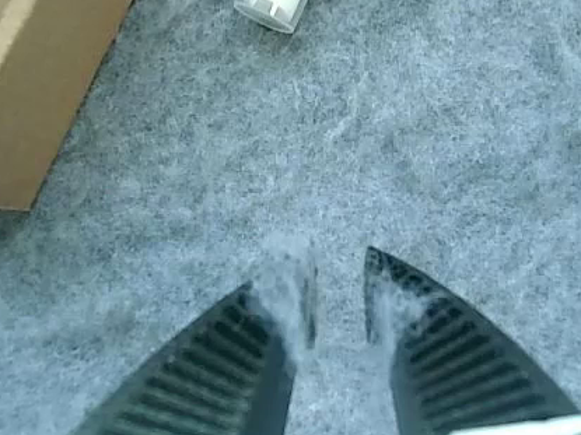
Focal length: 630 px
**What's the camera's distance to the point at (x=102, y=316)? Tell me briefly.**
18.0 cm from the camera.

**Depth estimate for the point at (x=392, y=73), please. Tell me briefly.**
Roughly 17.0 cm.

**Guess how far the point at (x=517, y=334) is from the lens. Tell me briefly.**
It's roughly 16.0 cm from the lens.

